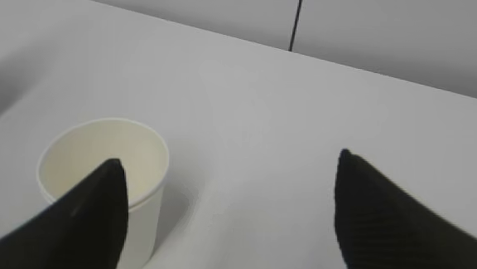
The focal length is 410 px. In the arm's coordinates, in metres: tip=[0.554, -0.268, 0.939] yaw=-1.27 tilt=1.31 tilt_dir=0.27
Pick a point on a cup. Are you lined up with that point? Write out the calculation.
Cup: pixel (84, 146)
Going straight down, the gripper lands: below the image
Error right in the image ≈ -0.080 m
Error up in the image ≈ 0.104 m
Image right, in the arm's axes = (cos(yaw), sin(yaw)) = (cos(-1.27), sin(-1.27)) = (0.296, -0.955)
Image up, in the arm's axes = (-sin(yaw), cos(yaw)) = (0.955, 0.296)
Move = error right × image right + error up × image up = -0.080 × (0.296, -0.955) + 0.104 × (0.955, 0.296) = (0.076, 0.107) m
Goal = tip + move = (0.554, -0.268) + (0.076, 0.107) = (0.630, -0.161) m
Distance to move = √(0.076² + 0.107²) = 0.131 m
Lined up (within 0.02 m)? 0.131 ≥ 0.02, so no
